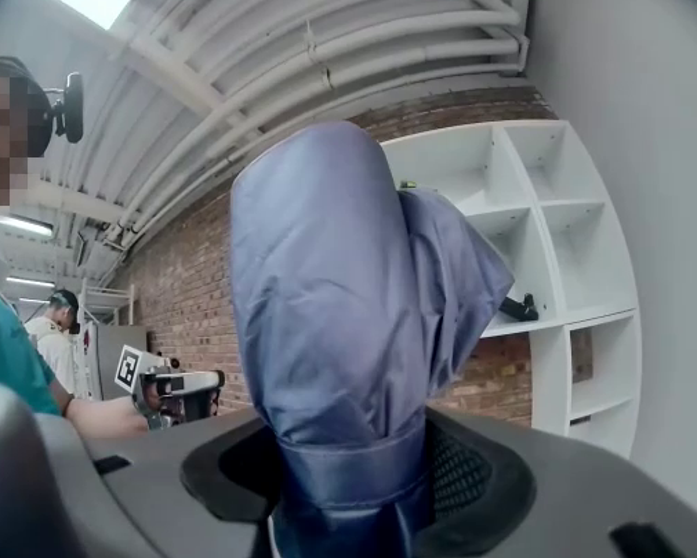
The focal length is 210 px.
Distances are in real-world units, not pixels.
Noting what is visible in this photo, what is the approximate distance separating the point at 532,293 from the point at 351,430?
2.327 feet

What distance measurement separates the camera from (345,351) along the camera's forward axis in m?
0.065

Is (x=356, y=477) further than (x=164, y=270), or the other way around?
(x=164, y=270)

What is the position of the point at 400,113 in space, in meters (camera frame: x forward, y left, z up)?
(1.028, -0.289, 0.949)

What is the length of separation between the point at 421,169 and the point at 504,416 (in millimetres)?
1027

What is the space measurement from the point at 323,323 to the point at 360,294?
1.6cm

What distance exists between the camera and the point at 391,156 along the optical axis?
0.692m

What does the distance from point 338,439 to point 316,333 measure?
39 mm

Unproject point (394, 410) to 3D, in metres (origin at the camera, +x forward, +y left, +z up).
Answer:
(0.066, -0.017, -0.048)

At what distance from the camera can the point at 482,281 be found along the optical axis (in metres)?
0.094

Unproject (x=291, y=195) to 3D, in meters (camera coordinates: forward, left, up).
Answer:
(0.076, 0.021, 0.032)

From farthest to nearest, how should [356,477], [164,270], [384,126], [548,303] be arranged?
1. [164,270]
2. [384,126]
3. [548,303]
4. [356,477]

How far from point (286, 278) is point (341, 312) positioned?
0.072 feet

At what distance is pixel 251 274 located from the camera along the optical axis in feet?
0.247

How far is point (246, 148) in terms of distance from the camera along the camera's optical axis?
1238mm

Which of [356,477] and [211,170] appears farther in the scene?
[211,170]

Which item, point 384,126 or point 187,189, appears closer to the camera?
point 384,126

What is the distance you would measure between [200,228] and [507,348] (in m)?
2.109

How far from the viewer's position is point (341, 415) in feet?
0.197

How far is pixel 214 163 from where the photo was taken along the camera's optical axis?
1315 mm

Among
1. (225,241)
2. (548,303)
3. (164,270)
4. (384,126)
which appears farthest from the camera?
(164,270)

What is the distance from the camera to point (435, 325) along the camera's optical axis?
8.2cm

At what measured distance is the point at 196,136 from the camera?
3.329 feet
